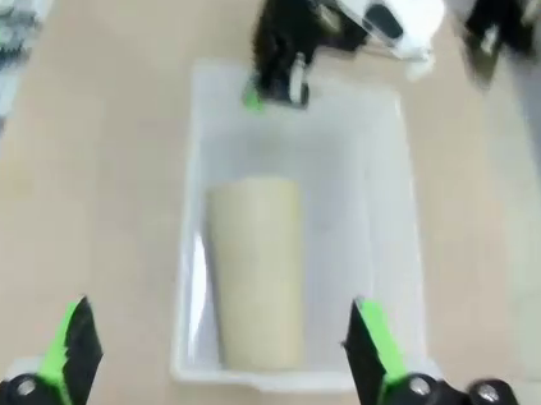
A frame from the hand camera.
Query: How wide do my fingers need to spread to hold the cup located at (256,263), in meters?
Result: About 0.076 m.
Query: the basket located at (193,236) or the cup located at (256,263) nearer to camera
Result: The cup.
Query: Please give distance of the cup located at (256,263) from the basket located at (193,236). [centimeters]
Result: About 10.0 cm.
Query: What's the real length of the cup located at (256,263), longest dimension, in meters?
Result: About 0.159 m.
